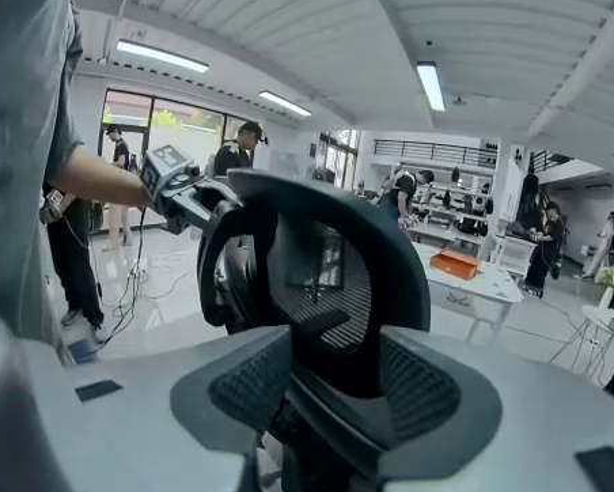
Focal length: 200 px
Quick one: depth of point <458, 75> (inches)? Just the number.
65.0
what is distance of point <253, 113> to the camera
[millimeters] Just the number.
4398
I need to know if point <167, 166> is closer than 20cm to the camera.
Nope
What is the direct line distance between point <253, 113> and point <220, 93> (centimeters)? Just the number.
96.4
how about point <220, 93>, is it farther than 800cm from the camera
Nope
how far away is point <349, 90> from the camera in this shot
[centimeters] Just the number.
297.2
